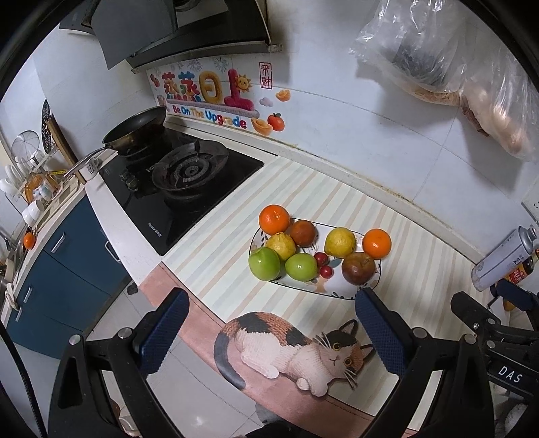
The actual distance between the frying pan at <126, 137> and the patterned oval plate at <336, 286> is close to 0.816 m.
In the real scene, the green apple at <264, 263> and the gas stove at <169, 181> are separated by 0.419 m, point to point.
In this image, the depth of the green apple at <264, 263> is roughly 0.348 m.
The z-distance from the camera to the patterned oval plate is 0.385 m.
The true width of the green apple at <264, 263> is 0.053 m.
